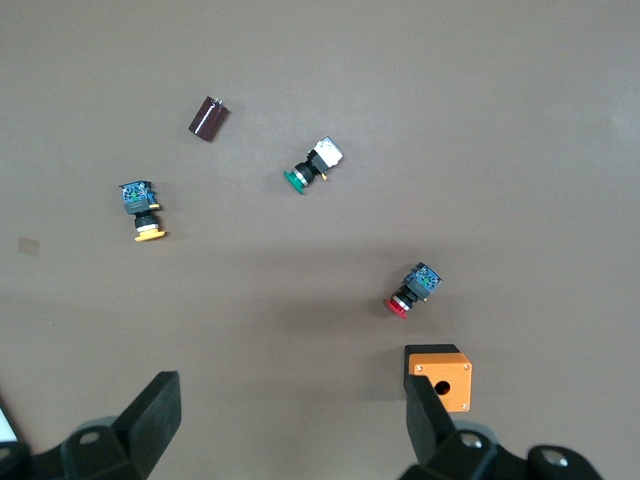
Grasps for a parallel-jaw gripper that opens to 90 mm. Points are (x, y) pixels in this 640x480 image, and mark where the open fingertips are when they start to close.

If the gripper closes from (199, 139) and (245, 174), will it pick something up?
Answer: No

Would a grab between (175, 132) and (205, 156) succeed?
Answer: No

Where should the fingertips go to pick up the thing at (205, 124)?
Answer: [[193, 110], [226, 130]]

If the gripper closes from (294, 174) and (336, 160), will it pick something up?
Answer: No

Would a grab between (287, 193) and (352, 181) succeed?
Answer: No

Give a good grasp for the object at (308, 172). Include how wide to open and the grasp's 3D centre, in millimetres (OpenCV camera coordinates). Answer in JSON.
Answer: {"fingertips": [[300, 150], [329, 184]], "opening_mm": 60, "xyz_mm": [-10, -101, 527]}

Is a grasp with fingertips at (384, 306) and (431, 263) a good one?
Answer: Yes

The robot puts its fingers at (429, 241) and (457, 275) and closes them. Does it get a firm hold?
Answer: No

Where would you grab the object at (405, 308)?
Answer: [[388, 310], [434, 266]]

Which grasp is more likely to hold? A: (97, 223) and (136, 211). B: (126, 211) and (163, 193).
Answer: B

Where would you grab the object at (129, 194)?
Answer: [[135, 178], [156, 240]]

